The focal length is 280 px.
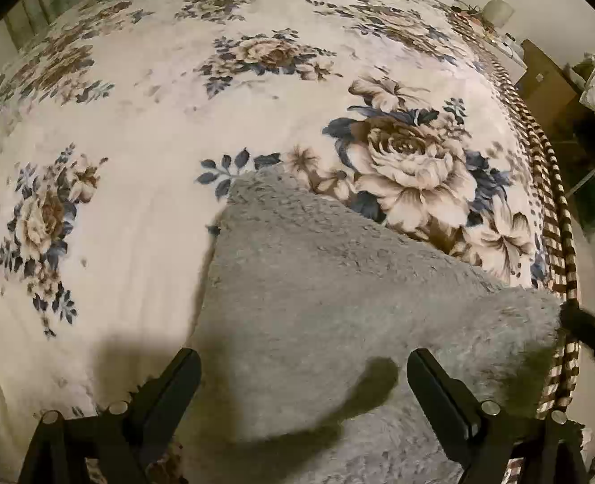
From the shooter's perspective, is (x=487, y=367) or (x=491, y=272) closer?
(x=487, y=367)

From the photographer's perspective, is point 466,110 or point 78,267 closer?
point 78,267

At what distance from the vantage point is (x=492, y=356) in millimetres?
147

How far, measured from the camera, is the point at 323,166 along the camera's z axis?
29.1cm

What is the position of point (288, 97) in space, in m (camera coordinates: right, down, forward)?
(-0.012, -0.193, 0.328)

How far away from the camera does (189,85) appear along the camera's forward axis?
320mm

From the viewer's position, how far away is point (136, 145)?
0.28 meters

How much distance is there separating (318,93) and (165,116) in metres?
0.20

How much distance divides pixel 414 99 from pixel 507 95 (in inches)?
15.27

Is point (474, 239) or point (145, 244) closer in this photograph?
point (145, 244)

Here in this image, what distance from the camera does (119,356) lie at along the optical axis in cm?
19.6

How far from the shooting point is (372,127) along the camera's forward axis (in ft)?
1.07

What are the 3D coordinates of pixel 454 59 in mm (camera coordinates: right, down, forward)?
(374, -463, 479)

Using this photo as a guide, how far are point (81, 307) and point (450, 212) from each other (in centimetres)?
42.3

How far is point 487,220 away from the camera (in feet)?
0.97

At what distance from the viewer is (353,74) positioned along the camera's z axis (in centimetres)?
37.1

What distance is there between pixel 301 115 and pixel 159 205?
0.20 m

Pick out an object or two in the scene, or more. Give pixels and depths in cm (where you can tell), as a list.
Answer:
- grey fleece pants (323, 309)
- floral blanket (143, 183): 25.9 cm
